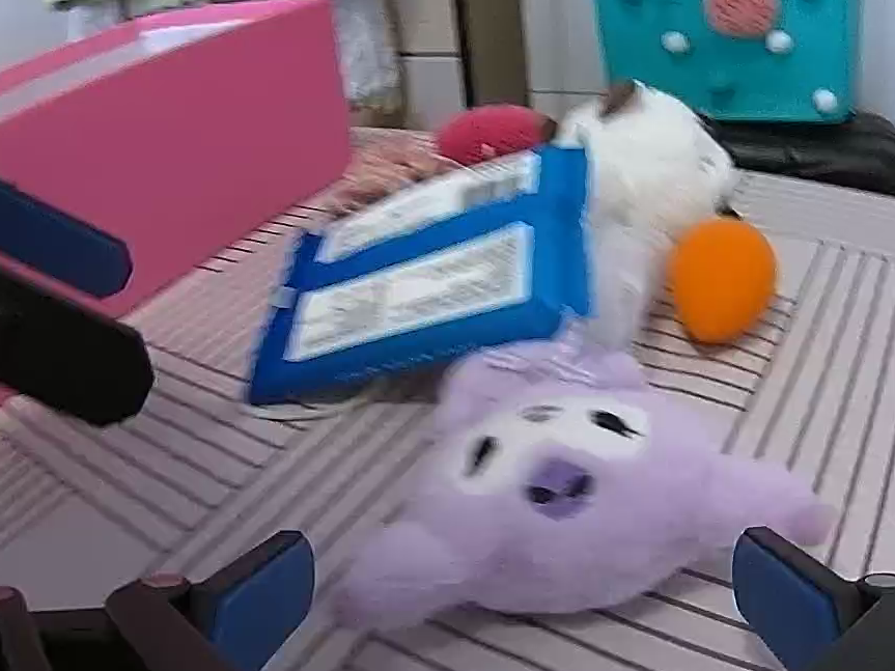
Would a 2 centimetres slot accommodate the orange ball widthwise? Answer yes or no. No
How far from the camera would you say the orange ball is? 26.5 centimetres
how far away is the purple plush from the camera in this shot 17.4 centimetres
